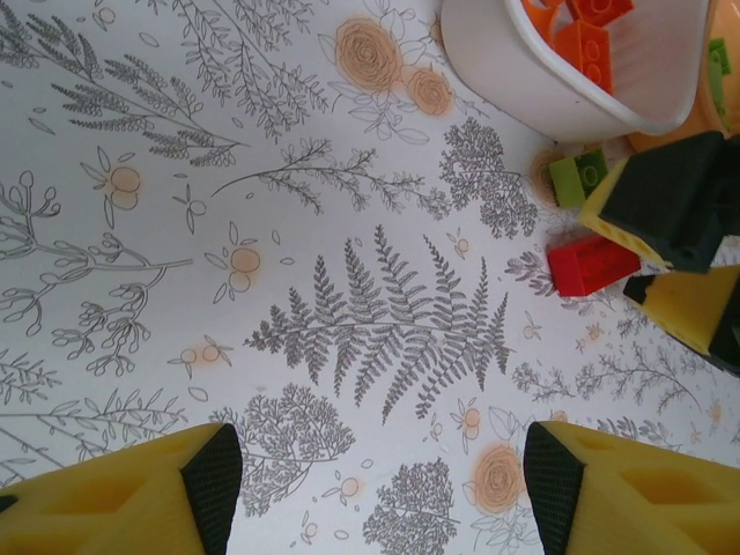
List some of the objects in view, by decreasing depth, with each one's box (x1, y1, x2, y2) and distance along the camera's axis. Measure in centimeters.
- green toy block: [709, 37, 731, 75], 36.7 cm
- green toy block: [709, 52, 724, 104], 36.5 cm
- white plastic bowl: [441, 0, 709, 142], 30.1 cm

